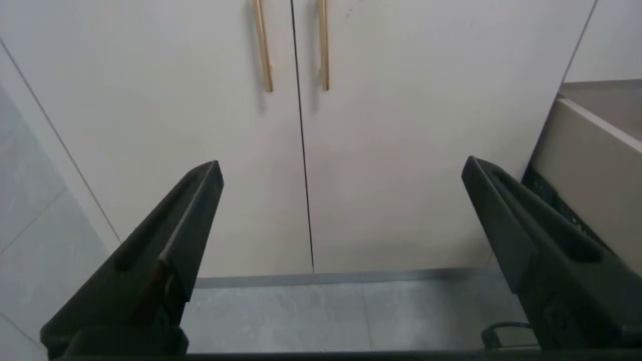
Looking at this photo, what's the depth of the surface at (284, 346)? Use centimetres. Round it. About 74cm.
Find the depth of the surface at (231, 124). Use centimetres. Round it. About 51cm.
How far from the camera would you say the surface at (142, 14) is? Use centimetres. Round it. About 41cm.
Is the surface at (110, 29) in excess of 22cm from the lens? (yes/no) Yes.
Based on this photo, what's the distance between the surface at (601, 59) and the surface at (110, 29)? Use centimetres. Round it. About 67cm.
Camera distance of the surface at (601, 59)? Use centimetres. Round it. About 47cm.
